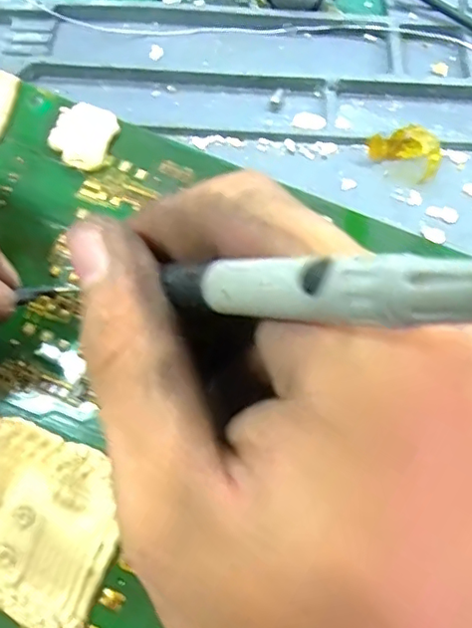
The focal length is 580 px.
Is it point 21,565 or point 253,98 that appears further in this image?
point 253,98

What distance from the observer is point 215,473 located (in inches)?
3.86

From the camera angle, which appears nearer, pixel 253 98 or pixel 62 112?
pixel 62 112

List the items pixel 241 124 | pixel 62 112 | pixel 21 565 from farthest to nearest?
pixel 241 124
pixel 62 112
pixel 21 565

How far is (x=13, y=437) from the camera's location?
0.15 meters

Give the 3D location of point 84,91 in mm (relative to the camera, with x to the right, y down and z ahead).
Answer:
(-81, -119, 307)

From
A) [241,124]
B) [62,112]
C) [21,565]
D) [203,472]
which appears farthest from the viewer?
[241,124]

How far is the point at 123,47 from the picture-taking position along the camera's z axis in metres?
0.32

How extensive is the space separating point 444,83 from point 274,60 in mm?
92

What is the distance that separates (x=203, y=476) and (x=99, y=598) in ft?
0.25

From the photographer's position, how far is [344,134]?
0.30m

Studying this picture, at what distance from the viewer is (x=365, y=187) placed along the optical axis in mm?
280

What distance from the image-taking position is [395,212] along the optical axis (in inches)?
10.77

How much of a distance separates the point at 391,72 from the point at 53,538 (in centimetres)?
27.8

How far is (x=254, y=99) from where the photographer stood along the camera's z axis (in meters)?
0.30

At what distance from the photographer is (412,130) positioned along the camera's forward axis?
0.28 meters

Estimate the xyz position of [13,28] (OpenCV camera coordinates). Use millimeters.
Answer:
(-125, -161, 324)

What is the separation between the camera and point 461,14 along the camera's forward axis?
1.053 feet

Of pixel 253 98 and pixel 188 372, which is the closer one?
pixel 188 372

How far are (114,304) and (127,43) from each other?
0.27m

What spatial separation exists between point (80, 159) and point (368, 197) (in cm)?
15.6

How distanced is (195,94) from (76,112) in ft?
0.51

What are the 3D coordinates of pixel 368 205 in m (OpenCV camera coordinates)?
(0.063, -0.051, 0.274)
